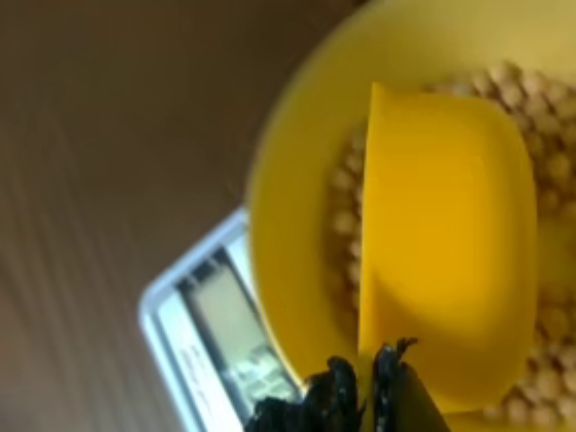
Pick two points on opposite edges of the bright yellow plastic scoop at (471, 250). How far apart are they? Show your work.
Real size ≈ 3.0 cm
Edge pixels: (363, 247), (536, 253)
Size in the image = sqrt((536 - 363)^2 + (253 - 247)^2) = 173 px
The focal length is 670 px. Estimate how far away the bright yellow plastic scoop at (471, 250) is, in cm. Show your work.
Distance from the camera = focal length * real size / size in the image = 670 * 3.0 / 173 = 11.6 cm
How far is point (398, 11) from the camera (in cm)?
17.0
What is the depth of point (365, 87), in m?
0.180
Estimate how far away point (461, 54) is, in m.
0.185
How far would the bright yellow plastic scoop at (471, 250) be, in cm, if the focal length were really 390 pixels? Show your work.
Distance from the camera = focal length * real size / size in the image = 390 * 3.0 / 173 = 6.8 cm
